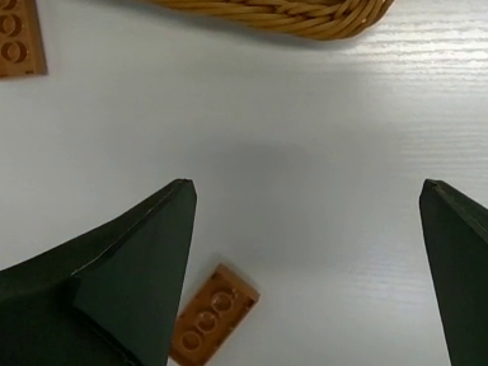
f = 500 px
the small orange-brown flat brick located at x=214, y=314 real width: 30 millimeters
viewer distance to the small orange-brown flat brick located at x=214, y=314: 297 millimeters
